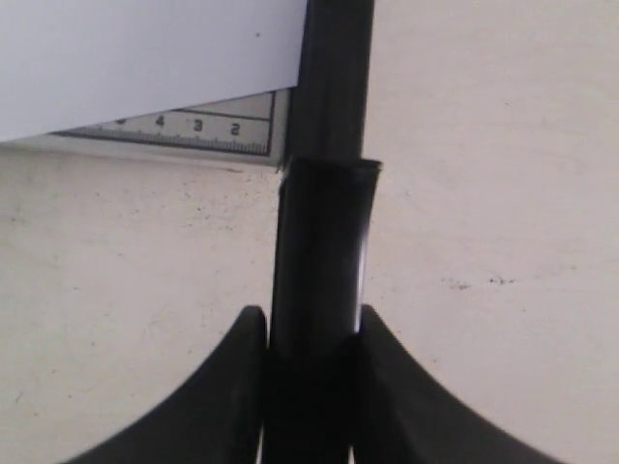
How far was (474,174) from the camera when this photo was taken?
0.595 ft

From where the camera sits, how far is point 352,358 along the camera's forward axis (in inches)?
3.65

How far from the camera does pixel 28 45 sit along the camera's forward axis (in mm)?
130

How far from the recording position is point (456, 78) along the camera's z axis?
7.08 inches

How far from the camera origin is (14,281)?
0.551 ft

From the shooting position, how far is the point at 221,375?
0.083 m

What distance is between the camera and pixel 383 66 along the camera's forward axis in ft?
0.582

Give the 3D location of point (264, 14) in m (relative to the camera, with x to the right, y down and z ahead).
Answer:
(-0.012, -0.055, 0.134)

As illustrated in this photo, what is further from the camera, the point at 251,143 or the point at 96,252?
the point at 96,252

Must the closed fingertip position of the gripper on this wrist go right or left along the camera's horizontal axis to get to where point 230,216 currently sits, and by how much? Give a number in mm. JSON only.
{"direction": "left", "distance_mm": 28}

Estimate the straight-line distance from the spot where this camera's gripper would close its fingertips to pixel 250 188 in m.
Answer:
0.071

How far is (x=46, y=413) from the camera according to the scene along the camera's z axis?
0.170 m

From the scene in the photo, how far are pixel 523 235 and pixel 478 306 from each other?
0.107ft

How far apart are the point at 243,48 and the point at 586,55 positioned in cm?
13.5

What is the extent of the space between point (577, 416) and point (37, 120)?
214mm

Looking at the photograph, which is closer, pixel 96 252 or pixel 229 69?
pixel 229 69

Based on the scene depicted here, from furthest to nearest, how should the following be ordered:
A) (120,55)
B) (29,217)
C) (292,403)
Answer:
1. (29,217)
2. (120,55)
3. (292,403)

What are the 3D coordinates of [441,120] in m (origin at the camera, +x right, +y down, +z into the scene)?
(0.050, -0.035, 0.180)

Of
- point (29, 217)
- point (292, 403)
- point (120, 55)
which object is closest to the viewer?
point (292, 403)

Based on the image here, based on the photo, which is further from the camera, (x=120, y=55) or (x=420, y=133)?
(x=420, y=133)

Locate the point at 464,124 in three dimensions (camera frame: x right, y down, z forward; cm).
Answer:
(5.9, -3.3, 18.1)

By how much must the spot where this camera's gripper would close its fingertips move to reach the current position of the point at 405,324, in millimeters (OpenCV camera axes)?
(37, 10, 60)

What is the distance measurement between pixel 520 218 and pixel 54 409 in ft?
0.604

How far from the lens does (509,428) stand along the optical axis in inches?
7.26

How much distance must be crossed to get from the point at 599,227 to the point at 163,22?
0.563 ft

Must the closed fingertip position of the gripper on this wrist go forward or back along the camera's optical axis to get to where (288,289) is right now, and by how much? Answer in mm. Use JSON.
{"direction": "back", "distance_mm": 29}

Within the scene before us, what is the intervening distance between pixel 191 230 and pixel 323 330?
9.5 cm
